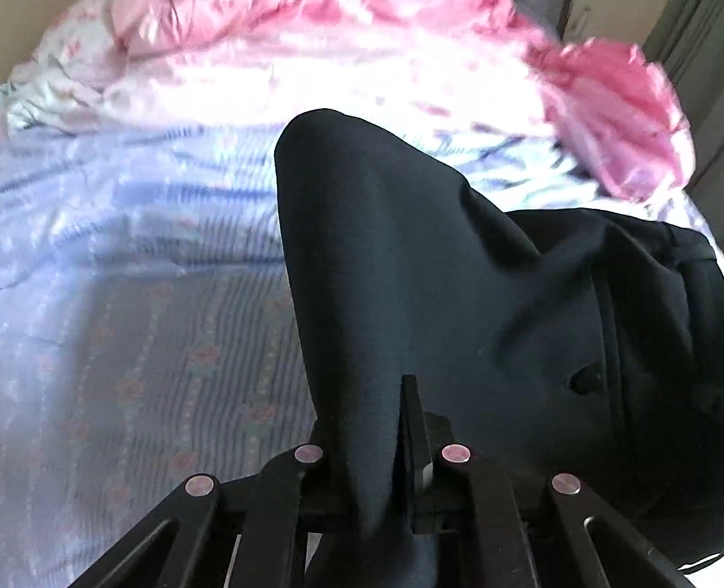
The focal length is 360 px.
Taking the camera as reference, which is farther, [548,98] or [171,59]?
[548,98]

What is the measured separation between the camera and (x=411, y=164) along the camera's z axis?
14.4 centimetres

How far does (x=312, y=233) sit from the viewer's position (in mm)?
118

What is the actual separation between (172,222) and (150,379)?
13.1 cm

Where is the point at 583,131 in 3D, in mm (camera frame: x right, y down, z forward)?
(307, -230, 393)

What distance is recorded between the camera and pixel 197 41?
36.2 centimetres

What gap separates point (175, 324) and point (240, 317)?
0.055 m

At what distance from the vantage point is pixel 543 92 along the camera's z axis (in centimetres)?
39.6

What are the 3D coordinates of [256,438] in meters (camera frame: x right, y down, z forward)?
(-0.074, 0.101, 0.229)

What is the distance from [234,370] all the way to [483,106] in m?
0.388

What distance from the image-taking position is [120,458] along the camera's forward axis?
203 millimetres

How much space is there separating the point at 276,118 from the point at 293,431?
30.6 centimetres

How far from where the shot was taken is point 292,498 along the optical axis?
6.4 cm

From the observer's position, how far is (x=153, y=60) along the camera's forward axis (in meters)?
0.362

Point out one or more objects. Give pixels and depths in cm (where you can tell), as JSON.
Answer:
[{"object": "dark trousers", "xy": [444, 295]}, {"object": "striped bed sheet", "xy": [124, 307], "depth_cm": 25.8}]

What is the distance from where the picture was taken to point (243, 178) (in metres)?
0.312

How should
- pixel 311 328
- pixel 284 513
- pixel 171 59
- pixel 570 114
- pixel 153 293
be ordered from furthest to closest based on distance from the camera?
1. pixel 570 114
2. pixel 171 59
3. pixel 153 293
4. pixel 311 328
5. pixel 284 513

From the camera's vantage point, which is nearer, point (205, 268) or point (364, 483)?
point (364, 483)
